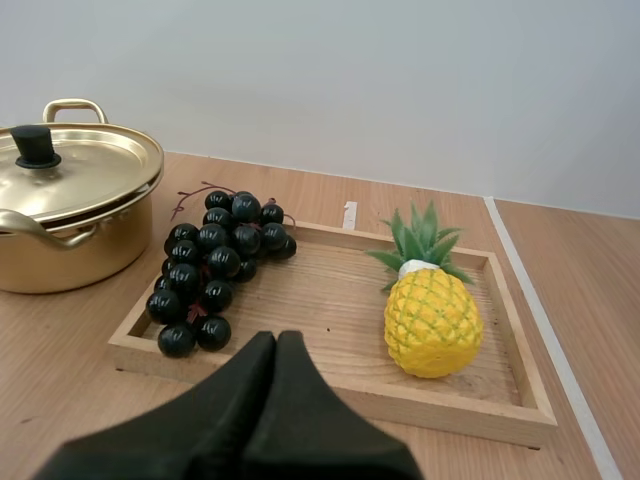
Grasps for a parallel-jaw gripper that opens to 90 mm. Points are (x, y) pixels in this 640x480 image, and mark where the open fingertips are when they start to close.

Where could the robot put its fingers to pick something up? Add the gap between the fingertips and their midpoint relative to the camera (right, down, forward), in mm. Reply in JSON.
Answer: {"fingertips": [[360, 315], [494, 343]], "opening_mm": 84, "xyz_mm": [66, 54, 244]}

